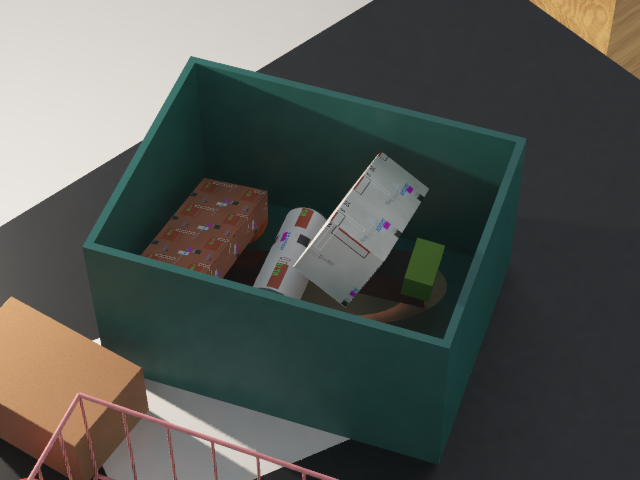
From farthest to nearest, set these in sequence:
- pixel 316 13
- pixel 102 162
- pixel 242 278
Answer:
1. pixel 316 13
2. pixel 102 162
3. pixel 242 278

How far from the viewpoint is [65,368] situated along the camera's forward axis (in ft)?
5.84

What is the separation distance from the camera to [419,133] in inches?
72.60

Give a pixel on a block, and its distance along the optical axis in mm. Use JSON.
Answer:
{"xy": [422, 269], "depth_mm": 1766}

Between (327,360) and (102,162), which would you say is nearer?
(327,360)

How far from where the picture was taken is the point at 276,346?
5.674 ft

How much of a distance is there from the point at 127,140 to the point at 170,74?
18.6cm

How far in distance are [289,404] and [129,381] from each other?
179 millimetres

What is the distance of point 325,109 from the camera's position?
186.7cm

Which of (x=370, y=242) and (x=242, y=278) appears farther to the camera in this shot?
(x=242, y=278)

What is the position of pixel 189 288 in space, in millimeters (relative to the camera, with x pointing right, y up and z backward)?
(-136, -50, -1703)

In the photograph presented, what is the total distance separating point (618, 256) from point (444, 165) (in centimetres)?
26.6

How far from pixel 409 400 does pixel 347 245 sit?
181mm

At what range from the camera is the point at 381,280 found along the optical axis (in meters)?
1.81

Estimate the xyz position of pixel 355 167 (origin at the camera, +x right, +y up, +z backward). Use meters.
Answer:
(0.042, 0.085, -1.926)

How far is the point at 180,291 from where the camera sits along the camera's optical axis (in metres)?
1.71

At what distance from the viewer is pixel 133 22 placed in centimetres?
325.5

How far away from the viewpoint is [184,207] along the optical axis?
1.89 meters
